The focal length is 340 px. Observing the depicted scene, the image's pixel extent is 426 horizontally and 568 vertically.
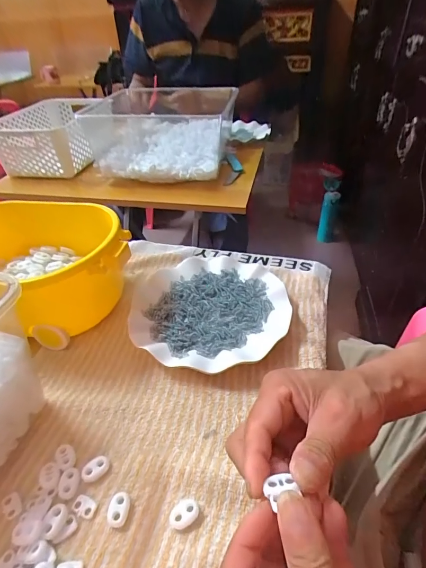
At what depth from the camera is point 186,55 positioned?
115.7 cm

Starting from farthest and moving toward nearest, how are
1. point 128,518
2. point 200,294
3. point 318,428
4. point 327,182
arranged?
1. point 327,182
2. point 200,294
3. point 128,518
4. point 318,428

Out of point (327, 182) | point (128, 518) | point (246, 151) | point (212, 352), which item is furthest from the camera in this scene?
point (327, 182)

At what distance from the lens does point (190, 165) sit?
27.96 inches

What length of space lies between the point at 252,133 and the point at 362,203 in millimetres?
624

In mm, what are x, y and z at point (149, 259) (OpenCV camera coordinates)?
(-94, -36, 501)

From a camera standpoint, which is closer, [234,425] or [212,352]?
[234,425]

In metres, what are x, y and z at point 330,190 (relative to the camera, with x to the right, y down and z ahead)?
(0.507, -0.404, 1.463)

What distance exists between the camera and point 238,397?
1.075 ft

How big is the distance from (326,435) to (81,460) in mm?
208

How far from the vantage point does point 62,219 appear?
1.471ft

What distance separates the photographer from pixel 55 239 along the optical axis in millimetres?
465

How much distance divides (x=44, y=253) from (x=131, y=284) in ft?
0.412

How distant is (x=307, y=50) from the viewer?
1598mm

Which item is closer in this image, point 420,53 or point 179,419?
point 179,419

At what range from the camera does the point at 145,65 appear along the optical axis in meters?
1.255

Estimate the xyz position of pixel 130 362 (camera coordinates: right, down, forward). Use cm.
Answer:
(-9.0, 8.6, 37.0)

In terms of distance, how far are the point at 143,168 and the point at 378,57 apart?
862 millimetres

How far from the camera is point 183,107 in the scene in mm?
1042

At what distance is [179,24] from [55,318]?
106.8 centimetres

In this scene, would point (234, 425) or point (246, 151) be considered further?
point (246, 151)

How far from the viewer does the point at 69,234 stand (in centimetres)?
45.7

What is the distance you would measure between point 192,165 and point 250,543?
0.658 metres
